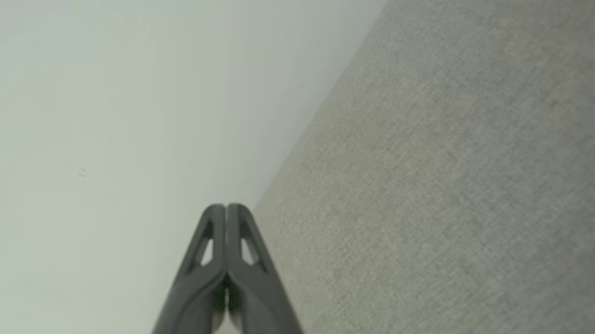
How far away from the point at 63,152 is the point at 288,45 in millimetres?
425

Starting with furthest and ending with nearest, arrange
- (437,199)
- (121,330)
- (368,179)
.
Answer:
(121,330), (368,179), (437,199)

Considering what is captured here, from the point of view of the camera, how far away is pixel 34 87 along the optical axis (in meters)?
0.56

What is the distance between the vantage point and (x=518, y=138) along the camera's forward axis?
198 mm

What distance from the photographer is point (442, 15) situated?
0.29 m

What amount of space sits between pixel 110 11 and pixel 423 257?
1.761 feet

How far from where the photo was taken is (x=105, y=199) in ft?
2.22

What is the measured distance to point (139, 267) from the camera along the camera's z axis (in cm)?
77.0

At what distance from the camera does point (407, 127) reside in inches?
10.68

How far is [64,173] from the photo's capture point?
2.090 feet

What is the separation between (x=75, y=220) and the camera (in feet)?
2.26

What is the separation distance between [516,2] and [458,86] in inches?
1.98

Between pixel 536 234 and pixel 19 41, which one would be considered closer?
pixel 536 234

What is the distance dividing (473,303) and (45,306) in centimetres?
94.4

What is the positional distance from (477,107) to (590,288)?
10.8 cm

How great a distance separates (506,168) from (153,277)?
75.9 centimetres

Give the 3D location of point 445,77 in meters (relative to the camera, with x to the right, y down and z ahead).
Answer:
(0.089, -0.054, 0.259)

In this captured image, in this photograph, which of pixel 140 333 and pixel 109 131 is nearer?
pixel 109 131

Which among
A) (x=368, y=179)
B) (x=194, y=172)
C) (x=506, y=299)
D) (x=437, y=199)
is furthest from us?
(x=194, y=172)

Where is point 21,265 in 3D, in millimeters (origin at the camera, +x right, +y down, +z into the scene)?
(-596, 213, 722)

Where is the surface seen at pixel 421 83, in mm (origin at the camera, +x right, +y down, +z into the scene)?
(81, -56, 279)

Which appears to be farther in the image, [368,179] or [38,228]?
[38,228]

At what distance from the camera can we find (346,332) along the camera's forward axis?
0.24 metres
